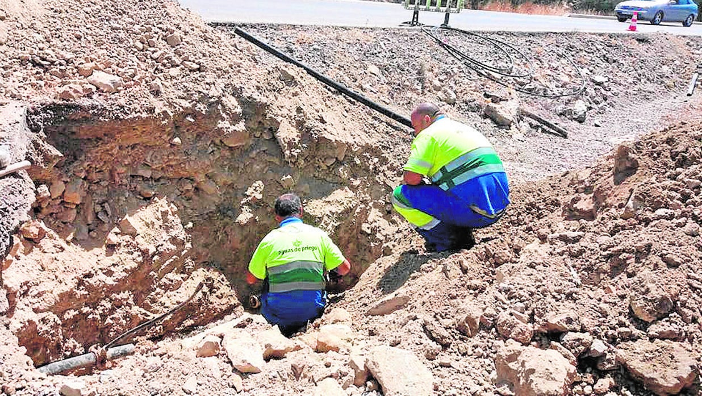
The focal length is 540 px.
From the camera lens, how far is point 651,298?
285 cm

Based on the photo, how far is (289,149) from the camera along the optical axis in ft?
17.6

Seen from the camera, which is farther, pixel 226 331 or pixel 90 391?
pixel 226 331

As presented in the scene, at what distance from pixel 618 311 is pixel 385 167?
3.37 meters

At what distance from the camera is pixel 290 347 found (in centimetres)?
317

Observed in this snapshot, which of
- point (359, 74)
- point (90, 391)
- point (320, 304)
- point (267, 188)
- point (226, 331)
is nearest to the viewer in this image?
point (90, 391)

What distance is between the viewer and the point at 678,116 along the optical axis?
949 centimetres

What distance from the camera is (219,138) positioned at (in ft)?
16.5

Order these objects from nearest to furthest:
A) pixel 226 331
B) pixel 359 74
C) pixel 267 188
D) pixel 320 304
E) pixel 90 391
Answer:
pixel 90 391, pixel 226 331, pixel 320 304, pixel 267 188, pixel 359 74

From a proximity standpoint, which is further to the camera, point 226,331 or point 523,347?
point 226,331

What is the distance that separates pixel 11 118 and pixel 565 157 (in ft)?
20.7

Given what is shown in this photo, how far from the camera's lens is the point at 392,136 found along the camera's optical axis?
6312mm

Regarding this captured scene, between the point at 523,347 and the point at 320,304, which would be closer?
the point at 523,347

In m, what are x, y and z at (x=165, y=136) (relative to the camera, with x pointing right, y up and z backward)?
(-1.62, 0.54, -4.74)

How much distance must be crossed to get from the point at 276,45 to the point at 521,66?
16.0ft

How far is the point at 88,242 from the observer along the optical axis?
424cm

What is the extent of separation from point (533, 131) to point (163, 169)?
5363mm

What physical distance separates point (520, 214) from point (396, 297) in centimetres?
176

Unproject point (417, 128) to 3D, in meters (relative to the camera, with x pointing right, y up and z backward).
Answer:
(0.58, 0.61, -4.77)

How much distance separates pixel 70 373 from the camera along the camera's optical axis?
146 inches

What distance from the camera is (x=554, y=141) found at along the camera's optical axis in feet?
25.4

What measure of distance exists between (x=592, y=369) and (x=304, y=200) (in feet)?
10.7

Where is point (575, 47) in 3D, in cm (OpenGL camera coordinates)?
(475, 319, -1153)
